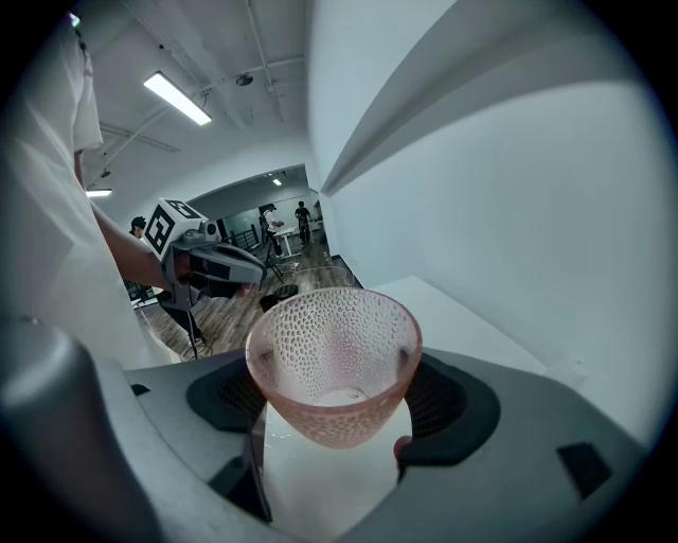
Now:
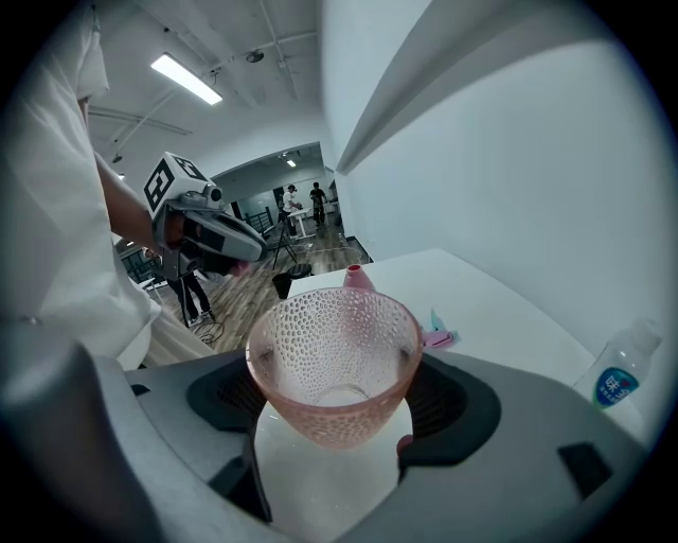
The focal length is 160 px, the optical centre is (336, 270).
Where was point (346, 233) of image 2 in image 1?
[331, 252]
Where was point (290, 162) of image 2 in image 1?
[276, 181]
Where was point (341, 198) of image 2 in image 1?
[326, 218]
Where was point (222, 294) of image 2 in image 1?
[209, 315]
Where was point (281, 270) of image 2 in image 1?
[267, 292]
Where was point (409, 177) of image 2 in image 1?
[388, 207]
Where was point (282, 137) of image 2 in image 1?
[268, 158]
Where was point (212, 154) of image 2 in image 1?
[200, 172]
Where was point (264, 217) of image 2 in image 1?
[249, 235]
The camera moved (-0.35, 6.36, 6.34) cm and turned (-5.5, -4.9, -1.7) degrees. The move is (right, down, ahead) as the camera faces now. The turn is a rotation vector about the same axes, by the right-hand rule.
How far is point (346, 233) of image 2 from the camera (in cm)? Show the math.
Same point in image 1: (331, 252)
Lens distortion: small
Corrected for the turn = (331, 252) rotated by (5.5, 4.9, 1.7) degrees = (346, 236)
Disparity in y = 236 − 233 = 3 px, too small to triangulate
Estimated depth ≈ 373.7 cm
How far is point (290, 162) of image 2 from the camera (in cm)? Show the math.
Same point in image 1: (276, 181)
Lens distortion: too large to triangulate
Estimated depth ≈ 423.8 cm
